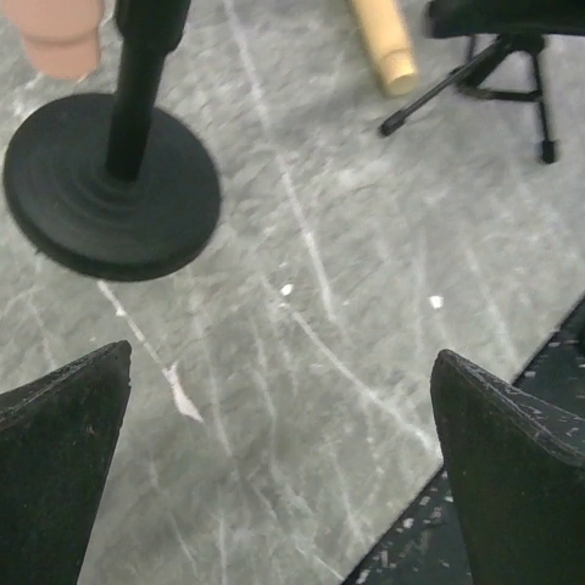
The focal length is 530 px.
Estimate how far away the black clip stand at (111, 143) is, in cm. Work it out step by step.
True size ~ 9.9 cm
Opposite edges: (4, 161), (191, 130)
Size in pixels = sqrt((191 - 4)**2 + (161 - 130)**2) = 190 px
Depth = focal length * true size / size in pixels = 530 * 9.9 / 190 = 27.6 cm
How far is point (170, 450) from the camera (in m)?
0.244
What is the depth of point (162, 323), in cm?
26.6
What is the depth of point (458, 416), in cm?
12.4
